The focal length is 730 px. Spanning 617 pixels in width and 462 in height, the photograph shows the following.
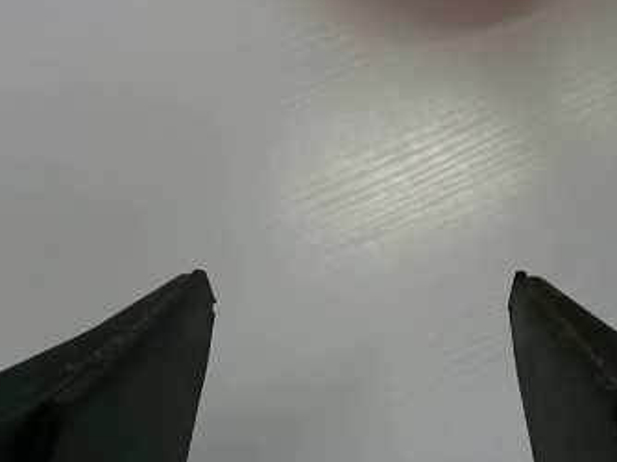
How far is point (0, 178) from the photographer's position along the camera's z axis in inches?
11.98

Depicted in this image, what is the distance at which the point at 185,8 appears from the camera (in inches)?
12.32

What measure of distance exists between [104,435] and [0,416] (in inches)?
0.82

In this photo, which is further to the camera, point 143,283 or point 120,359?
point 143,283

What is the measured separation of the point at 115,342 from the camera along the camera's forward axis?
109 mm

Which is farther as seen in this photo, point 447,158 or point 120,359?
point 447,158

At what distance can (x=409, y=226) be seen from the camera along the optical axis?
308mm

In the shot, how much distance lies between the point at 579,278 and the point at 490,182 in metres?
0.058

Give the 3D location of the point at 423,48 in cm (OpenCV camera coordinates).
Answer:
(5.2, -8.1, 31.6)

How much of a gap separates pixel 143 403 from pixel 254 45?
225mm

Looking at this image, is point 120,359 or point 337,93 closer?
point 120,359

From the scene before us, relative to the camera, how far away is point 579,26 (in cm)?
31.9

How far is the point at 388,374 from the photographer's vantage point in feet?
0.993

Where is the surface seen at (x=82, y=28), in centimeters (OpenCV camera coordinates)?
(-9.4, -8.5, 31.0)

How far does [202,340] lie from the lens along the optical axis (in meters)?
0.150

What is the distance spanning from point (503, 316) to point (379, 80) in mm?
116

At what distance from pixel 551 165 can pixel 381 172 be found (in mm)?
77

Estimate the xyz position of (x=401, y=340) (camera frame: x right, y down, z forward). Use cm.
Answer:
(4.0, 4.6, 30.4)

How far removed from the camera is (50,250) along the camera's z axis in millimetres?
303

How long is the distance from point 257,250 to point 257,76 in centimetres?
7.4

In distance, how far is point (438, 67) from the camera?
0.315 meters
